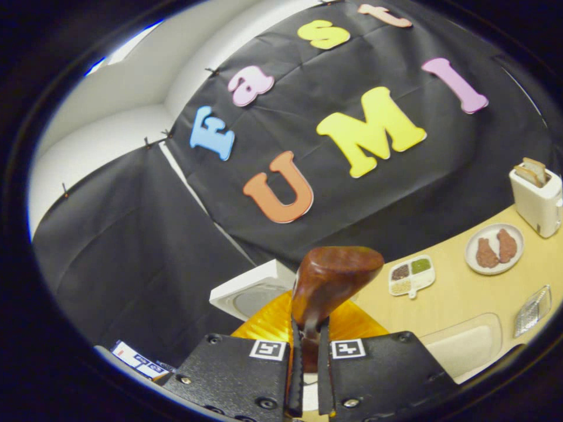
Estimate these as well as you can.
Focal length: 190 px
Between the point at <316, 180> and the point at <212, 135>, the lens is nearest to the point at <316, 180>.
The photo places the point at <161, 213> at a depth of 100.0 centimeters.
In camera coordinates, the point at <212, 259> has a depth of 101.3 centimeters.
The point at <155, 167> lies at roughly 92.8 centimeters from the camera.
